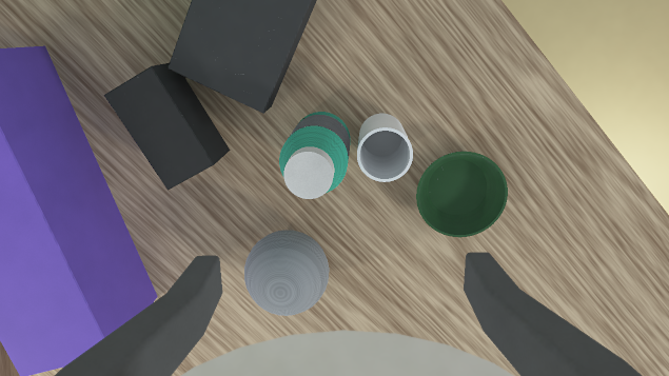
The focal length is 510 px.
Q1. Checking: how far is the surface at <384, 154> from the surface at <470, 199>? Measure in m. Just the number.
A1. 0.08

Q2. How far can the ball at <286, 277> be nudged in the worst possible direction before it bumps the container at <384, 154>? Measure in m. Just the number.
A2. 0.08

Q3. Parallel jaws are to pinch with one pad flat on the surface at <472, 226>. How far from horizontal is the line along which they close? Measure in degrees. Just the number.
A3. 24

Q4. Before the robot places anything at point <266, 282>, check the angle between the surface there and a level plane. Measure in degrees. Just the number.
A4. 23

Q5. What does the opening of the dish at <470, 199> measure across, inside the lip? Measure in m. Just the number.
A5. 0.07

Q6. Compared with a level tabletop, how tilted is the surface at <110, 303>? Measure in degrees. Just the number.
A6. 90

